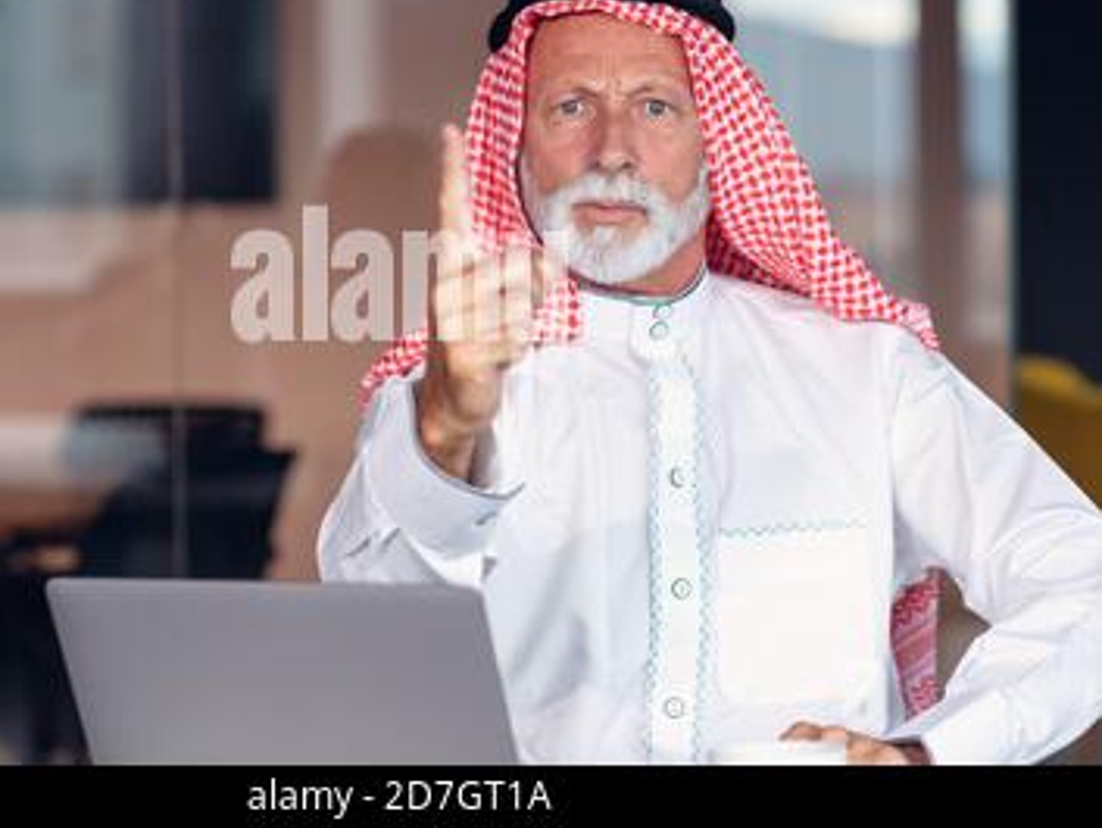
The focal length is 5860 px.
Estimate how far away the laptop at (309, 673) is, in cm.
474.8
